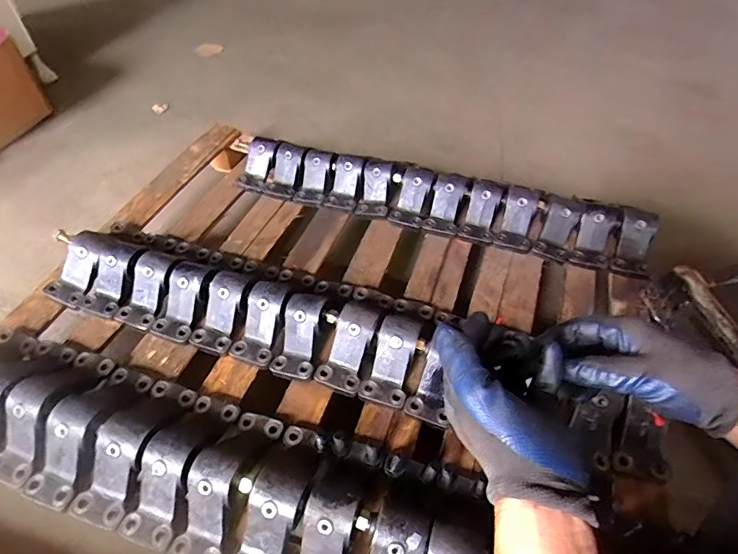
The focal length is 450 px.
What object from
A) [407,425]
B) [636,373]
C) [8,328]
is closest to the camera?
[636,373]

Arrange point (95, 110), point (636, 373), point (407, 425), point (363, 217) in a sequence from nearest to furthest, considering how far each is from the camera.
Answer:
point (636, 373) → point (407, 425) → point (363, 217) → point (95, 110)

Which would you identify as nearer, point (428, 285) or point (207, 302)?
point (207, 302)

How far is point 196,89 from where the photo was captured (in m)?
1.723

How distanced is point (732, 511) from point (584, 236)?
0.591 metres

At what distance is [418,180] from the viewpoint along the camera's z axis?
1.080 metres

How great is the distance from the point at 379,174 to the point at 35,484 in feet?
2.878

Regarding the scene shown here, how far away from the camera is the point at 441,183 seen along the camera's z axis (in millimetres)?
1078

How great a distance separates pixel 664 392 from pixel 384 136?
1511 mm

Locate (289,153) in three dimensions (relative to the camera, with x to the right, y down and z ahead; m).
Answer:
(-0.202, -0.315, 1.152)

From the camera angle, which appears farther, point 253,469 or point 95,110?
point 95,110

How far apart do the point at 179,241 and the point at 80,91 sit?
1224 mm

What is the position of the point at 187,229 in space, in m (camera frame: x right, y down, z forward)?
(-0.430, -0.113, 1.076)

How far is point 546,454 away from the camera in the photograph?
0.948 feet

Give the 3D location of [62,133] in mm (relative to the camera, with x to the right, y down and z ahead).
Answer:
(-1025, -480, 1515)

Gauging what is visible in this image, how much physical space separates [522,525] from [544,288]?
82.4cm

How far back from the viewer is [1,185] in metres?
1.353

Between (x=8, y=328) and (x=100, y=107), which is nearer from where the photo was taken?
(x=8, y=328)

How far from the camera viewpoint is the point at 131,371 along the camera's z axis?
2.641 ft

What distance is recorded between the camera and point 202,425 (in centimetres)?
75.1

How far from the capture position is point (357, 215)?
1.110 m

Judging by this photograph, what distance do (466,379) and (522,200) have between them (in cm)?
81.9

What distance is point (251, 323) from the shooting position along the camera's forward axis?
0.848m
